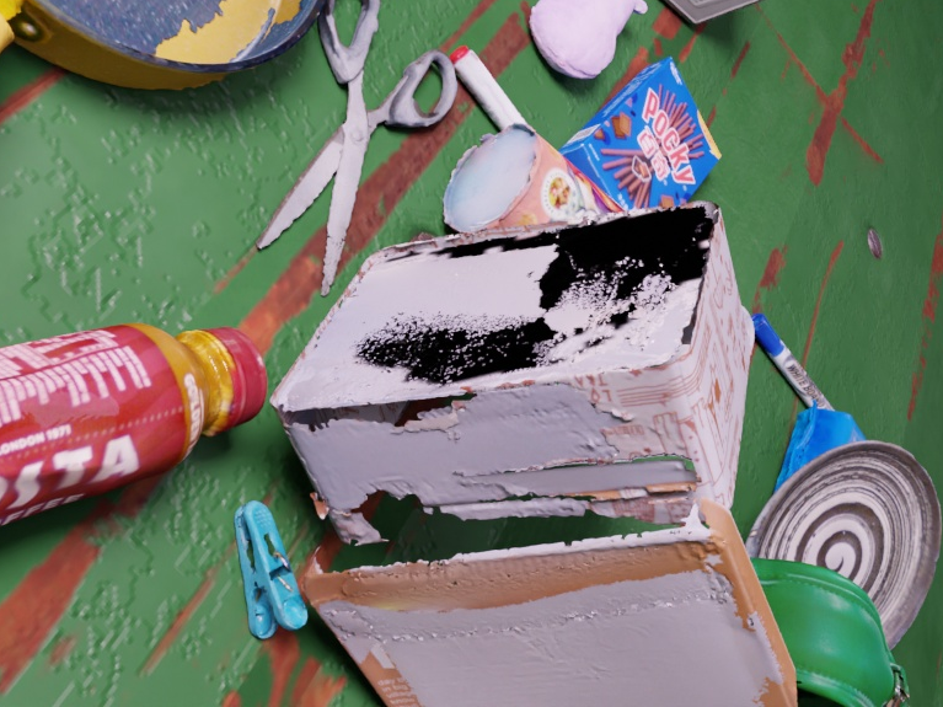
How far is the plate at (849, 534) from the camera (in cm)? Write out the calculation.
Opposite edges: (774, 491), (928, 591)
True size ~ 12.8 cm
Size in pixels = sqrt((928 - 774)**2 + (591 - 491)**2) = 184 px
Focal length ~ 1130 px
Depth = focal length * true size / size in pixels = 1130 * 12.8 / 184 = 78.6 cm
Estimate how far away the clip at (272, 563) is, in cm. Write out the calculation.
Opposite edges: (249, 501), (288, 630)
True size ~ 5.5 cm
Size in pixels = sqrt((288 - 249)**2 + (630 - 501)**2) = 135 px
Depth = focal length * true size / size in pixels = 1130 * 5.5 / 135 = 46.0 cm
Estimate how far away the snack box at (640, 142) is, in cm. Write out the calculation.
Opposite edges: (573, 165), (677, 65)
True size ~ 9.8 cm
Size in pixels = sqrt((677 - 573)**2 + (165 - 65)**2) = 144 px
Depth = focal length * true size / size in pixels = 1130 * 9.8 / 144 = 76.9 cm
